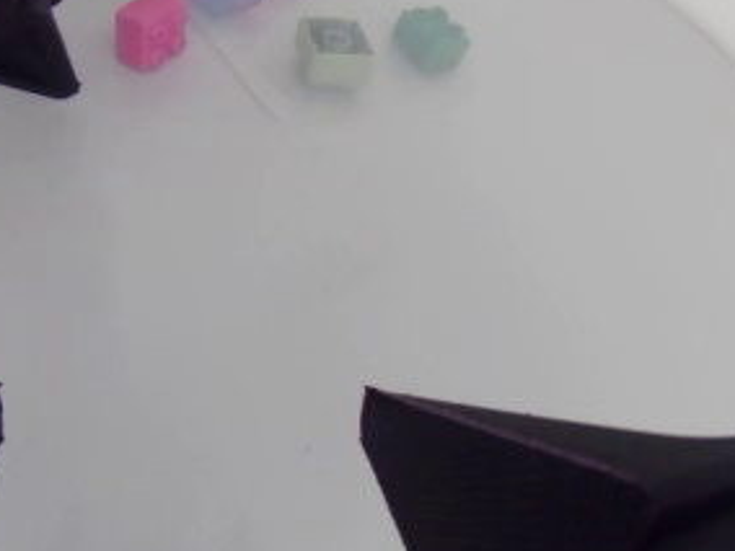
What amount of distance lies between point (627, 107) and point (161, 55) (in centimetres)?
31.3

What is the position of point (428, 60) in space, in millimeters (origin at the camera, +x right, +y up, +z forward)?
(38, 116, 312)

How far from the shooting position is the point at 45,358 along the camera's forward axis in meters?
0.182

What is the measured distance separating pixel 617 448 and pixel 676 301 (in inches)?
11.15

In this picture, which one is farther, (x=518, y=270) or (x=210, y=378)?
(x=518, y=270)

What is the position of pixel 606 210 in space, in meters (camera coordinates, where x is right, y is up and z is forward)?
(0.139, 0.034, 0.315)

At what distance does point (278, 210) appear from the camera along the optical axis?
24.4 centimetres

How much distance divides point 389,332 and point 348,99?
0.126 m

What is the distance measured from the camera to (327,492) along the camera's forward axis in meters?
0.195

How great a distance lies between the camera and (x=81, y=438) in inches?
6.88

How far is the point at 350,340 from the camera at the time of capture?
22.6cm

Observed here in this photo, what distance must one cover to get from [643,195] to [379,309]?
8.08 inches

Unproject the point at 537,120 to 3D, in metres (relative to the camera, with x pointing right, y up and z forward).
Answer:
(0.105, 0.088, 0.334)

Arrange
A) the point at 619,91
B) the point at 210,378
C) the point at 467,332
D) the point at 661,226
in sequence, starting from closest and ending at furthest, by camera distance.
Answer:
the point at 210,378, the point at 467,332, the point at 661,226, the point at 619,91

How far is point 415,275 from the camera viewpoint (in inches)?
9.86

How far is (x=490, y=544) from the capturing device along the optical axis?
71mm

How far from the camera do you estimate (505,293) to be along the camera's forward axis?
0.262 meters

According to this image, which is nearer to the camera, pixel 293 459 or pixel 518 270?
pixel 293 459

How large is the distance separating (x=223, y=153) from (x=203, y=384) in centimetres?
10.6

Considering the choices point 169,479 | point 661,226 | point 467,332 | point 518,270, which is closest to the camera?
point 169,479

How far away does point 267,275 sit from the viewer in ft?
0.747

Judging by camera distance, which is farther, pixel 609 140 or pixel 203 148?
pixel 609 140

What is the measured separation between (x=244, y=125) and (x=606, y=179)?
0.698 feet
